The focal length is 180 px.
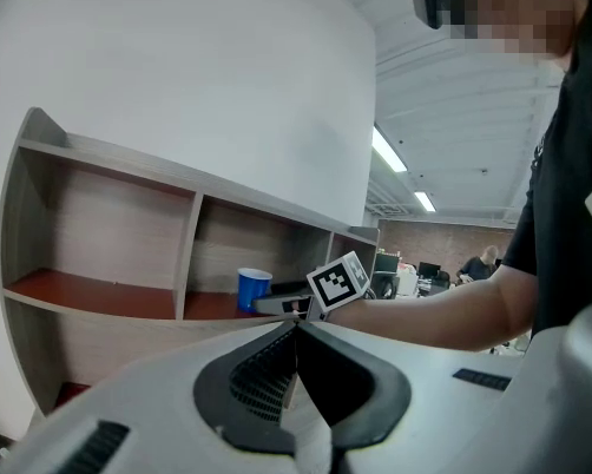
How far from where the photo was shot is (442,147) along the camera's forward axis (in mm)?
1899

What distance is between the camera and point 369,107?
73.2 cm

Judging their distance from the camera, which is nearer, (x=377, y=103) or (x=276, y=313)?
(x=276, y=313)

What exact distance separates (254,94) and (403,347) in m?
0.56

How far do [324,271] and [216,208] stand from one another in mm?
282

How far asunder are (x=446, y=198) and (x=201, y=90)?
465.7cm

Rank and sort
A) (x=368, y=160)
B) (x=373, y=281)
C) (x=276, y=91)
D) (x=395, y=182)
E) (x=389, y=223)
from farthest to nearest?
1. (x=389, y=223)
2. (x=395, y=182)
3. (x=373, y=281)
4. (x=368, y=160)
5. (x=276, y=91)

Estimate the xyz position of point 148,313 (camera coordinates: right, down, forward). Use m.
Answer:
(-0.237, 0.123, 0.224)

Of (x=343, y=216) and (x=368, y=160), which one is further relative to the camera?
(x=368, y=160)

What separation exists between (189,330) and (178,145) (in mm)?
416

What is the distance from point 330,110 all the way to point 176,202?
1.952 feet

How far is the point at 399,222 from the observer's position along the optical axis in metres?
4.55

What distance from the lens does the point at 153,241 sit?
0.31 meters

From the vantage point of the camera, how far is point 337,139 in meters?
0.60

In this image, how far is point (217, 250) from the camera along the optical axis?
1.289 ft

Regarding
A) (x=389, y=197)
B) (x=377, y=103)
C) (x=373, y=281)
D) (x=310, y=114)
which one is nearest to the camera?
(x=310, y=114)

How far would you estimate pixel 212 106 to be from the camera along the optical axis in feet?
1.10

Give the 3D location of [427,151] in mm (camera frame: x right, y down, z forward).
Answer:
(1918, -1240, 2103)

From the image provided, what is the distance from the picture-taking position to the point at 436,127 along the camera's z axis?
1.62 m

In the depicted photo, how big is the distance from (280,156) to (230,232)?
0.25 metres

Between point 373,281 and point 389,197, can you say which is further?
point 389,197

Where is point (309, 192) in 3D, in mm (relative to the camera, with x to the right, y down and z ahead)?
(42, -138, 543)

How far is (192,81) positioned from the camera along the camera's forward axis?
11.62 inches
